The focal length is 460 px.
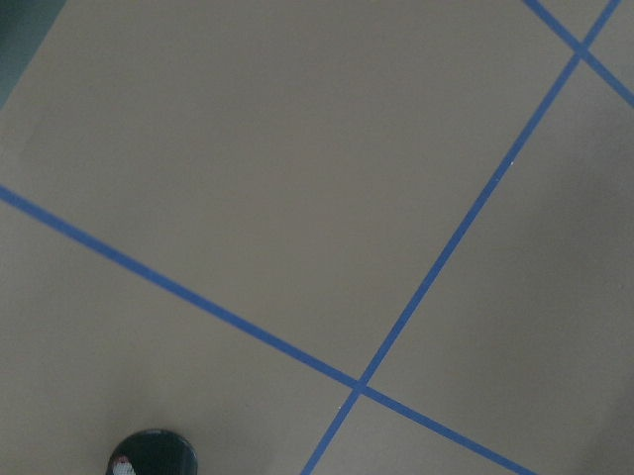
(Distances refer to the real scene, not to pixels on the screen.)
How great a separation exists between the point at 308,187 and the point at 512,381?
0.319 meters

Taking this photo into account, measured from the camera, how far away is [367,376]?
479mm

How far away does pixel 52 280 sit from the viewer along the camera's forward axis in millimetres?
401

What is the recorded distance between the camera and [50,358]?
0.413 metres

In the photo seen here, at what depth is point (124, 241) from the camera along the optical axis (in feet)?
1.333

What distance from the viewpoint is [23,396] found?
0.414m

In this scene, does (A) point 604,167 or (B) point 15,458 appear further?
(A) point 604,167

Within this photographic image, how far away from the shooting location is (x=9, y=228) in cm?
38.6

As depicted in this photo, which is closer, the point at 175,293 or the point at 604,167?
the point at 175,293

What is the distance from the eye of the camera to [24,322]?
403 mm

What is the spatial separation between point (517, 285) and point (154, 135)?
392mm

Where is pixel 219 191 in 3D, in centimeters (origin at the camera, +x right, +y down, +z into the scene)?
(-8.8, -4.3, 41.3)

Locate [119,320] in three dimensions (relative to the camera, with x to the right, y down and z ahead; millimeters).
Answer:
(-180, 73, 418)

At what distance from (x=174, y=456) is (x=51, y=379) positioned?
0.441 feet

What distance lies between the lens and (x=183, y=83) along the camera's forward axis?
390mm

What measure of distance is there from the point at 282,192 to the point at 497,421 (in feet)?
1.172

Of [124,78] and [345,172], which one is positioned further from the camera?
[345,172]

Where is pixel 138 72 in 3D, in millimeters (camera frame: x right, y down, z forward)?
(-149, -139, 382)

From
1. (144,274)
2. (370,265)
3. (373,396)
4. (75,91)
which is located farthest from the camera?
(373,396)

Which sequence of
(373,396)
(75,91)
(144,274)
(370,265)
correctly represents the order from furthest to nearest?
1. (373,396)
2. (370,265)
3. (144,274)
4. (75,91)

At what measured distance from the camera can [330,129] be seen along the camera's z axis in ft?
1.381

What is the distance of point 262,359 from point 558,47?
0.421 metres

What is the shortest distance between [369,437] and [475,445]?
0.423ft
